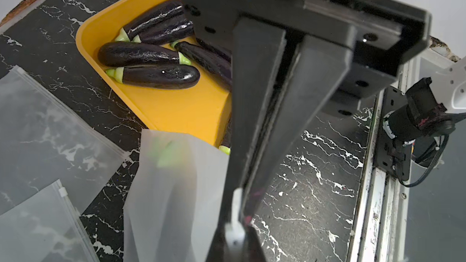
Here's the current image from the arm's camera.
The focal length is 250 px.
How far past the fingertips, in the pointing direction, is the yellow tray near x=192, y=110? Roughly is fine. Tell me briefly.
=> Close to 34 cm.
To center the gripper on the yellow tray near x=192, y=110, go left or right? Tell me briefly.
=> My answer: left.
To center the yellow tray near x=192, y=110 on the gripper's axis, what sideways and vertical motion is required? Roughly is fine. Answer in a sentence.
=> You'd move 8 cm to the left and 14 cm down.
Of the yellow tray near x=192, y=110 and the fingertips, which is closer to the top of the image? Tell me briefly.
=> The yellow tray near x=192, y=110 is nearer the top of the image than the fingertips.
